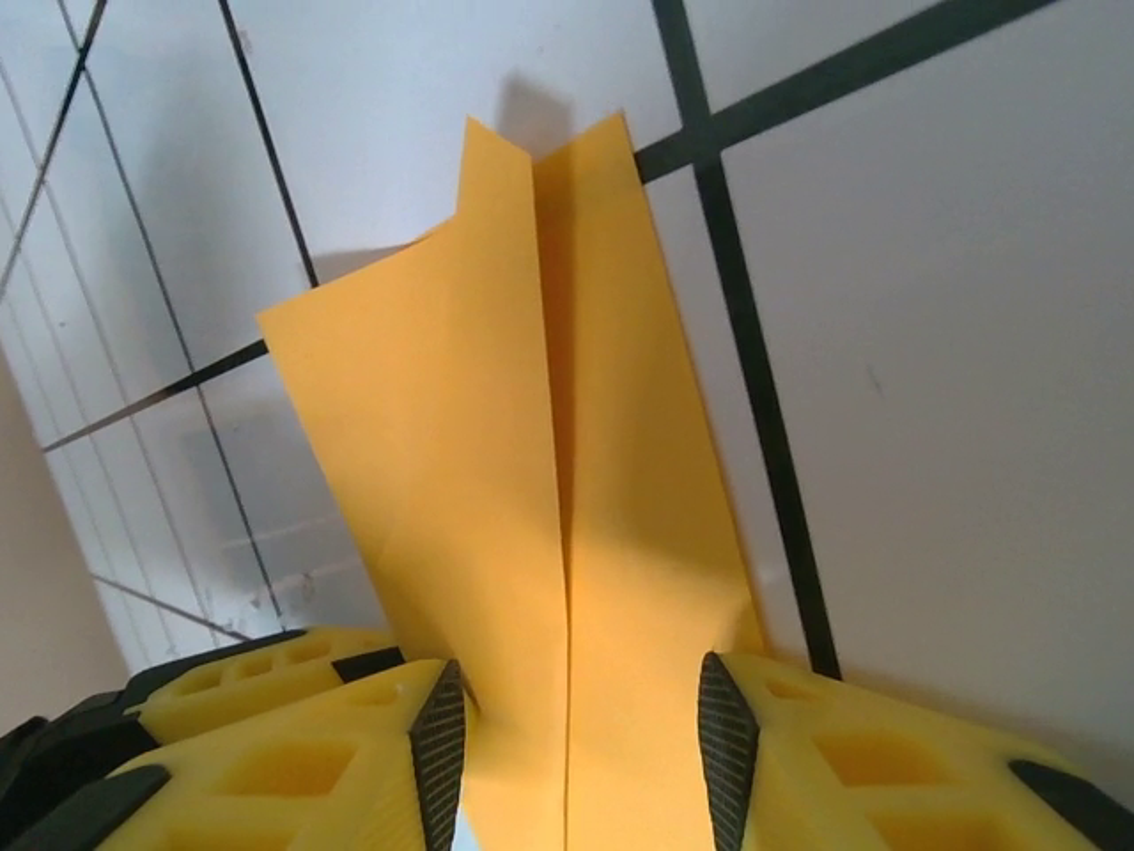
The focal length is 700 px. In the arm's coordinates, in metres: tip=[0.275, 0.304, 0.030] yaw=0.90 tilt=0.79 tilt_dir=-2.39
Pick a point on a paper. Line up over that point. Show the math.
Paper: at (514, 444)
Where the gripper would land: (664, 631)
Gap right in the picture ≈ -0.029 m
Gap up in the picture ≈ 0.024 m
Picture right, in the arm's axes = (cos(yaw), sin(yaw)) = (cos(0.90), sin(0.90)) = (0.622, 0.783)
Picture up, in the arm's axes = (-sin(yaw), cos(yaw)) = (-0.783, 0.622)
Move = gap right × picture right + gap up × picture up = -0.029 × (0.622, 0.783) + 0.024 × (-0.783, 0.622) = (-0.037, -0.008) m
Target = tip + move = (0.275, 0.304) + (-0.037, -0.008) = (0.238, 0.296) m
Length of the move = √((-0.037)² + (-0.008)²) = 0.038 m
Lined up to begin with (within 0.02 m)? 0.038 ≥ 0.02, so no
